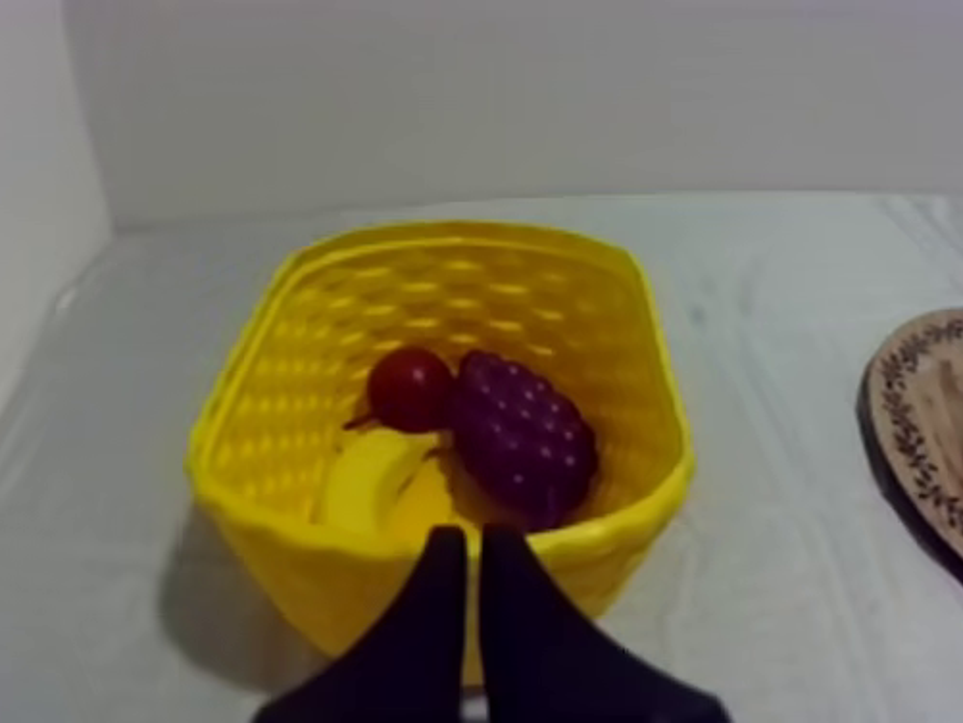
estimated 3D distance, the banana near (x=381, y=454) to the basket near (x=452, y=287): 10 cm.
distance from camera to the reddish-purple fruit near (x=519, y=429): 36 cm.
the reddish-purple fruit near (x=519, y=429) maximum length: 9 cm.
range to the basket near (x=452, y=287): 41 cm.
